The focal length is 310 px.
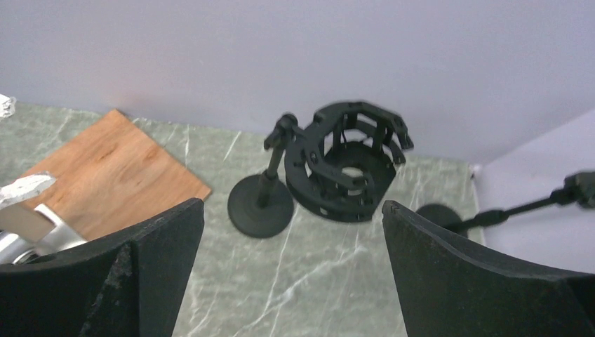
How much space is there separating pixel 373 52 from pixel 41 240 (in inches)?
19.56

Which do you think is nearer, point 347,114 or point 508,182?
point 347,114

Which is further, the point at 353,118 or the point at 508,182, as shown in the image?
the point at 508,182

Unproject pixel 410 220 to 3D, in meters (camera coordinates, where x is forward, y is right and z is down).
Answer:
(0.111, 0.039, 0.020)

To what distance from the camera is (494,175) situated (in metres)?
0.62

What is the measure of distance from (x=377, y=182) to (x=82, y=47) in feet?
1.34

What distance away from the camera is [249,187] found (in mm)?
505

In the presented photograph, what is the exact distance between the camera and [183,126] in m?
0.54

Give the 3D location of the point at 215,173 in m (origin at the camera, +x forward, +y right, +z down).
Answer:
(0.521, -0.151, 0.011)

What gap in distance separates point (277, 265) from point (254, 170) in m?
0.17

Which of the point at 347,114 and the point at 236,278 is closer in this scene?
the point at 347,114

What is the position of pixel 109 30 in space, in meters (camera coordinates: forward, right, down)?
(0.364, -0.234, -0.165)

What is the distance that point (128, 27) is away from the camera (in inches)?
14.17

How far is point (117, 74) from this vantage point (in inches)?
17.21

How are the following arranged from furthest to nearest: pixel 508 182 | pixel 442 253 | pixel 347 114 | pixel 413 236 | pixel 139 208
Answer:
pixel 508 182 > pixel 139 208 > pixel 347 114 > pixel 413 236 > pixel 442 253

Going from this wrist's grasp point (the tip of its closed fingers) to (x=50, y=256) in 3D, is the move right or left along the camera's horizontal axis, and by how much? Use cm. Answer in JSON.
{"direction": "left", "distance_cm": 6.1}

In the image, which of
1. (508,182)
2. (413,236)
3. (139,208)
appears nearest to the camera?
(413,236)

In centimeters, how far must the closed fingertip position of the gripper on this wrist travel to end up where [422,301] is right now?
7.2

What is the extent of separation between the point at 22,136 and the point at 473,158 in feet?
2.67

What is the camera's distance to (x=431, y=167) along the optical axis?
2.032 ft

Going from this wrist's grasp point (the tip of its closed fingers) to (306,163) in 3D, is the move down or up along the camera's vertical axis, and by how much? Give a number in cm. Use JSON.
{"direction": "up", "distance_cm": 2.1}

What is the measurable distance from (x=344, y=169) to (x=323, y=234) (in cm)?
26.2

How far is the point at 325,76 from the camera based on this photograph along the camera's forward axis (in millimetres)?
430

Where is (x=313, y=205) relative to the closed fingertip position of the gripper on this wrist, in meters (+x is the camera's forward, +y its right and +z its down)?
(0.081, 0.013, 0.010)

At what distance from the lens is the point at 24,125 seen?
1.596 ft

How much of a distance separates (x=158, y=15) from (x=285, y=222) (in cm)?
33.9

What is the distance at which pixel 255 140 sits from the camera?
56.1cm
